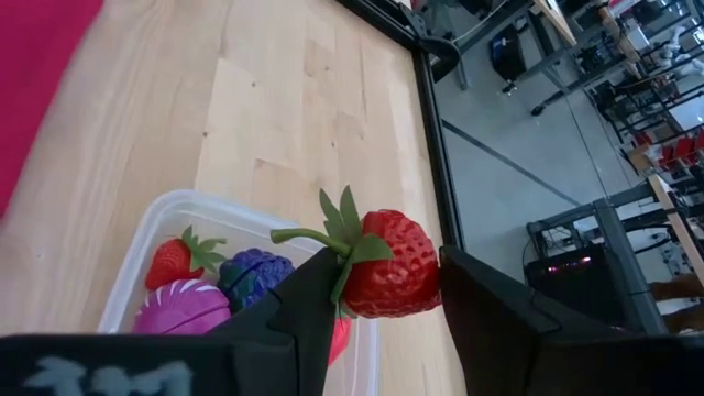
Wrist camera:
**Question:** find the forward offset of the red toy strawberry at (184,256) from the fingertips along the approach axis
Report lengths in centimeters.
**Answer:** approx. 9.7 cm

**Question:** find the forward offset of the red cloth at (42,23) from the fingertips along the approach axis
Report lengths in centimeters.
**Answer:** approx. 17.6 cm

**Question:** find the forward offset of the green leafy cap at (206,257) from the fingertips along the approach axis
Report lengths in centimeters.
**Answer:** approx. 10.4 cm

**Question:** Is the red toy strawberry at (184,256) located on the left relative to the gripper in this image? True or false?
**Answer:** true

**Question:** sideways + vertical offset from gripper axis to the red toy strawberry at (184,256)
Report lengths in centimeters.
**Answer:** 11.6 cm left, 5.4 cm down

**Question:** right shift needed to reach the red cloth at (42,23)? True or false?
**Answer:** false

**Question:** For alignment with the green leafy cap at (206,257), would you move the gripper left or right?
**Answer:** left

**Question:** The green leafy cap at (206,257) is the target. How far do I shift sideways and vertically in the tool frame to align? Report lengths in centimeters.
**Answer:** 10.6 cm left, 5.9 cm down

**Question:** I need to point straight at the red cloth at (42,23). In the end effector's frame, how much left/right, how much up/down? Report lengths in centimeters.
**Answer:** 22.7 cm left, 8.4 cm up

